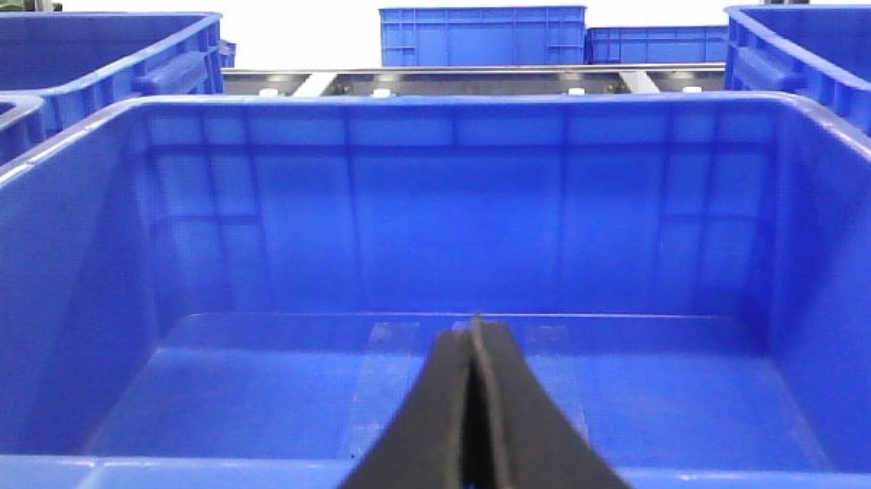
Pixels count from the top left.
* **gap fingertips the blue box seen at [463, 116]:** 13 in
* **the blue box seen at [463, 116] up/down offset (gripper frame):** down by 2 in
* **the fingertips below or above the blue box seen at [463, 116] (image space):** below
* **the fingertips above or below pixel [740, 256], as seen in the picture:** below
